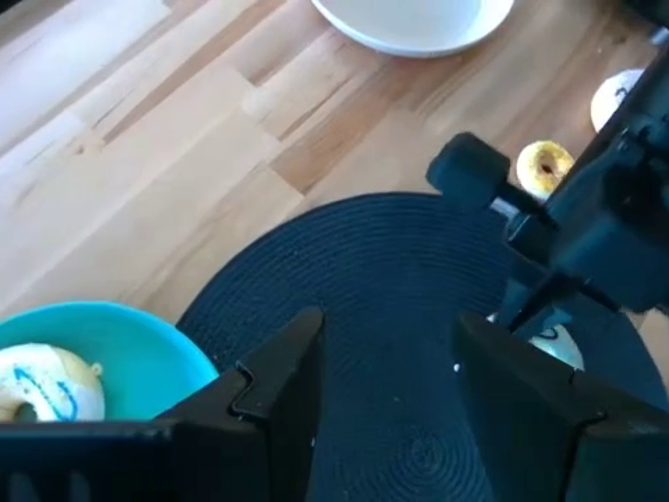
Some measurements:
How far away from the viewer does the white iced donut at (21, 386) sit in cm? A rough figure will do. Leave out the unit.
27
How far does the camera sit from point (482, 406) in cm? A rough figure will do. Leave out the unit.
9
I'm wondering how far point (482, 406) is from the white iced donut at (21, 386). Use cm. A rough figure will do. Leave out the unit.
28
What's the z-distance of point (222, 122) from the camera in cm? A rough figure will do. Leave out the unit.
36
